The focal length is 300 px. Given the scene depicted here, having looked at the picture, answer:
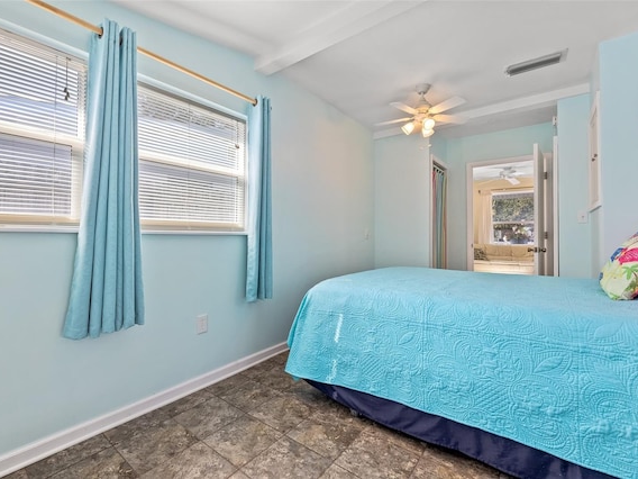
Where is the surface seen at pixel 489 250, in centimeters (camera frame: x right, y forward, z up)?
(418, 763, -26)

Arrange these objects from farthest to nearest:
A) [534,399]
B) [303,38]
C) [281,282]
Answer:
[281,282]
[303,38]
[534,399]

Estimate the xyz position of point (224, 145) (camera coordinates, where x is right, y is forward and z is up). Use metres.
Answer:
(-0.72, 2.26, 0.71)

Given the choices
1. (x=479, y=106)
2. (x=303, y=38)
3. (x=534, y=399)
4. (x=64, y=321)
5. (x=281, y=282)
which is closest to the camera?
(x=534, y=399)

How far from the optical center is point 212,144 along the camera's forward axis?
2.18m

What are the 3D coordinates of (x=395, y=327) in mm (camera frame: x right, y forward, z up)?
(390, 1563, -451)

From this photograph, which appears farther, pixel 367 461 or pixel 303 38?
pixel 303 38

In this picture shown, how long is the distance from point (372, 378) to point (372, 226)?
267cm

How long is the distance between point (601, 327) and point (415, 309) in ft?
2.23

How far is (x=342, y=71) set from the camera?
103 inches

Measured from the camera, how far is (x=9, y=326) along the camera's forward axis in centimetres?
130

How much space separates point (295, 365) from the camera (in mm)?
1833

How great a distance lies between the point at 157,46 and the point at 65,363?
187cm

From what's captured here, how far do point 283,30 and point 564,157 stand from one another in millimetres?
2821

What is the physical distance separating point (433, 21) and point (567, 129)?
190 cm

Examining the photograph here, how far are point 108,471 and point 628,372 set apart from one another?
2079mm

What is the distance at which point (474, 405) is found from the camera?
134 cm

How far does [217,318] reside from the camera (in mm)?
2178

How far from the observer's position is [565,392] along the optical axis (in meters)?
1.18

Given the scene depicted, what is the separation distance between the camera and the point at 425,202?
3796mm

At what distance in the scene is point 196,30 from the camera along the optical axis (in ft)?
6.54

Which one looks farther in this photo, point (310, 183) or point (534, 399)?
point (310, 183)

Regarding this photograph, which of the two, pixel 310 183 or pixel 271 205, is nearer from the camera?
pixel 271 205
